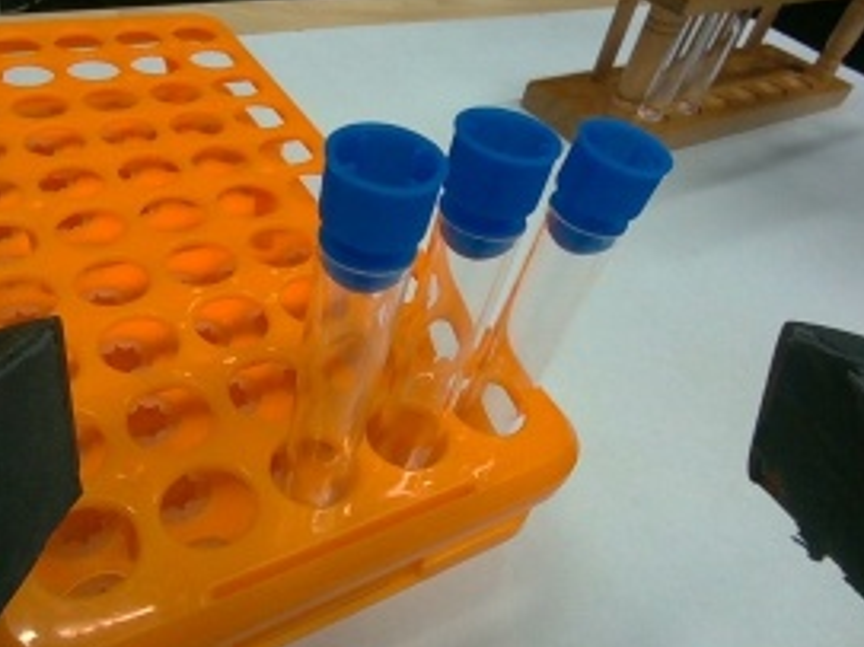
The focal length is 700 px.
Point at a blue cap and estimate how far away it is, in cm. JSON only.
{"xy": [384, 164], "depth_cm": 9.3}
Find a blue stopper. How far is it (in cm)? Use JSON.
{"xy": [616, 164], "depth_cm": 11.1}
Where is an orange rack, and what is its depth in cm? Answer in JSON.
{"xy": [109, 145], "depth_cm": 21.4}
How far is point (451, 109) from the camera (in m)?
0.372
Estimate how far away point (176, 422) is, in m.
0.148
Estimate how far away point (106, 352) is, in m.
0.159
